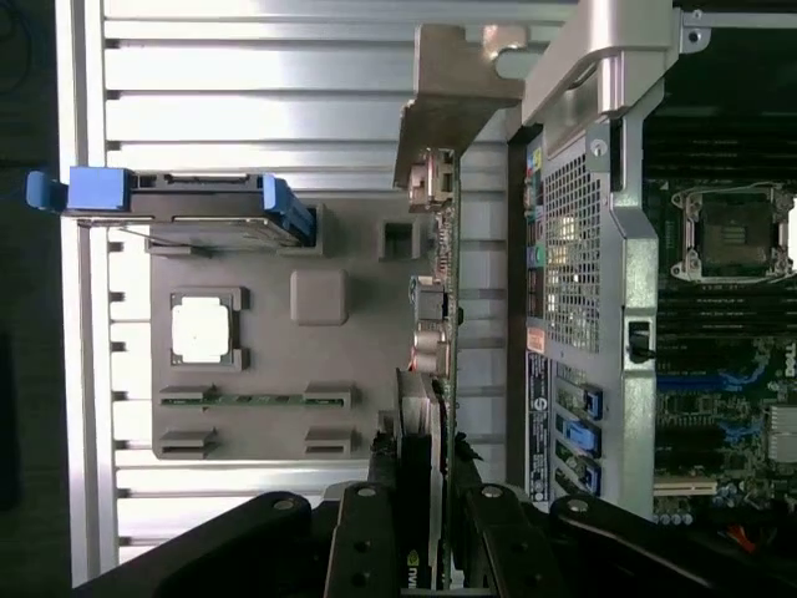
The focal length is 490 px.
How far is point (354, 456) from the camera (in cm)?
38.0
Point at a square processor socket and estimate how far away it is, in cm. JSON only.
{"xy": [735, 227], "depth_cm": 38.1}
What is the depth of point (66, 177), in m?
0.39
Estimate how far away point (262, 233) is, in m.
0.28
